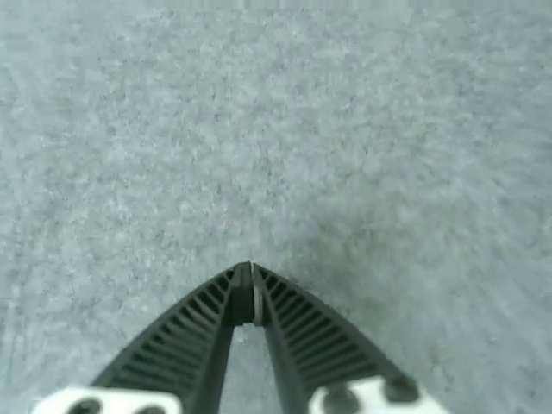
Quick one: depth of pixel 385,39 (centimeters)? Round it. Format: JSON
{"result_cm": 32}
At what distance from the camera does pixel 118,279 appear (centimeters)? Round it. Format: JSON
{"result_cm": 22}
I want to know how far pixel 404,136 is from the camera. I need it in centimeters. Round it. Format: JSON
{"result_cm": 28}
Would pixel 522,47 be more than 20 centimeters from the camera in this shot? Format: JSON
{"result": true}
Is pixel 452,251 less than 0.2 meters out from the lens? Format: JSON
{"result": false}
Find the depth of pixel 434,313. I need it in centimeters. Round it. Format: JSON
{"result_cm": 22}
